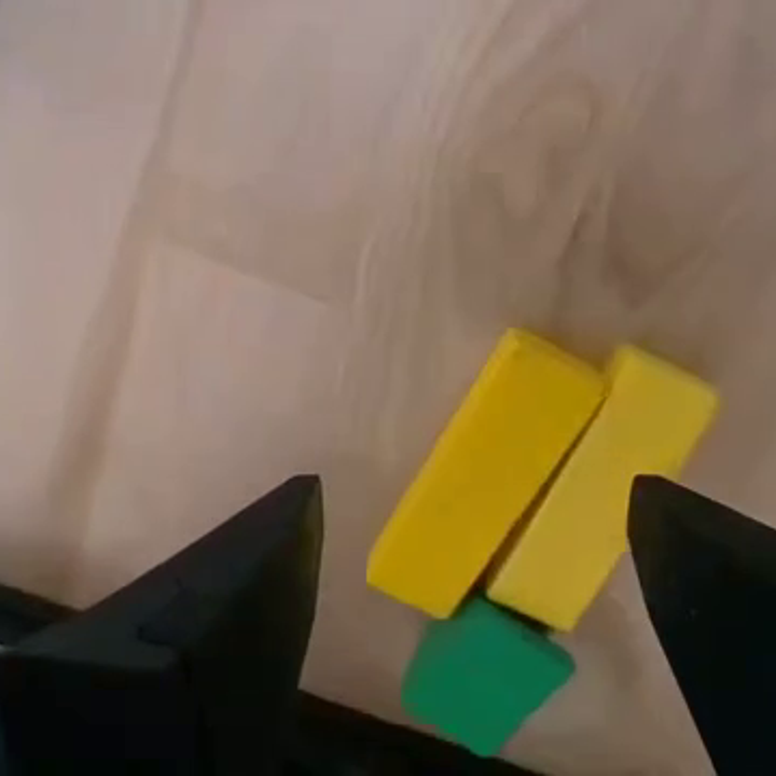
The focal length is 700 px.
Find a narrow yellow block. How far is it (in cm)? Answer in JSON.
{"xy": [522, 417], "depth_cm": 15.5}
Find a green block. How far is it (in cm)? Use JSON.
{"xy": [483, 671], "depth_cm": 17.6}
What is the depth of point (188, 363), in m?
0.17
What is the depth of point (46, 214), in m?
0.16
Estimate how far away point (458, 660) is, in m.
0.18
